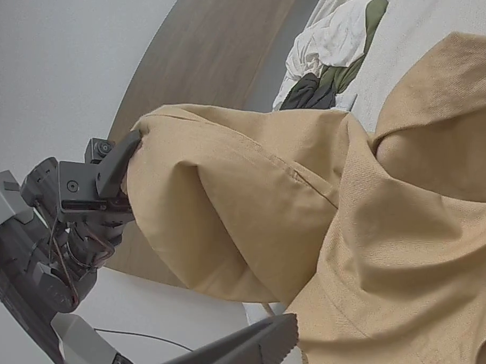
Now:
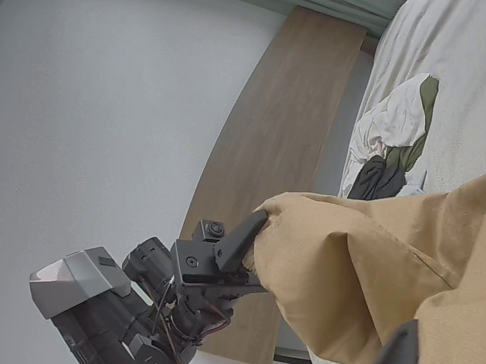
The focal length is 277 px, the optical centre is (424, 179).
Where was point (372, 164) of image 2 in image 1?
[304, 82]
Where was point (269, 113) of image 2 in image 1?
[209, 18]
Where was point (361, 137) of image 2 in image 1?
[299, 53]
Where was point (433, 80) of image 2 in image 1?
[382, 1]
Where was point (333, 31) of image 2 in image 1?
out of view
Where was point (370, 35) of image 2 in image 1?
out of view
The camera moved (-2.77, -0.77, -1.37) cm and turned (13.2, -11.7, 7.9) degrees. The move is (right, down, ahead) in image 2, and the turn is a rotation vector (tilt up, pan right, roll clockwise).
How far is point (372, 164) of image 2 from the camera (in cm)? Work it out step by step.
Same point in image 1: (304, 82)
Lens distortion: too large to triangulate
Estimated depth ≈ 53.1 cm
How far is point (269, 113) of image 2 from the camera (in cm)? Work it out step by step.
Same point in image 1: (209, 18)
Lens distortion: too large to triangulate
Estimated depth ≈ 96.8 cm
